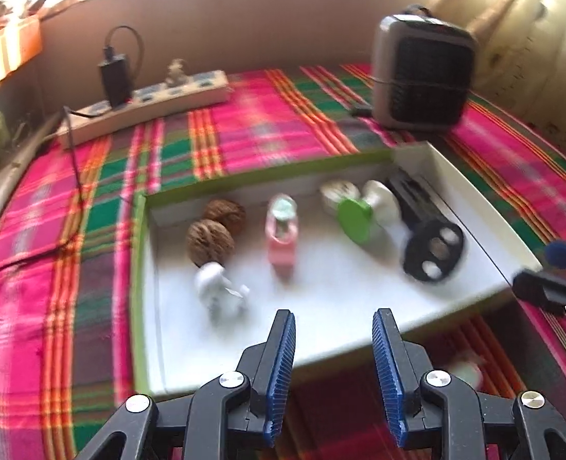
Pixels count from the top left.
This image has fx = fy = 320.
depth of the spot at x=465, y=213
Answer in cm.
21.9 centimetres
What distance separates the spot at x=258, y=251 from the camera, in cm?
21.6 centimetres
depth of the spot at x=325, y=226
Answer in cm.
22.9 centimetres
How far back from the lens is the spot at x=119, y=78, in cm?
34.8 centimetres
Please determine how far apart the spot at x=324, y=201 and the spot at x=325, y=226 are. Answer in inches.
0.7 inches
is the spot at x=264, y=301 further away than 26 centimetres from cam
no
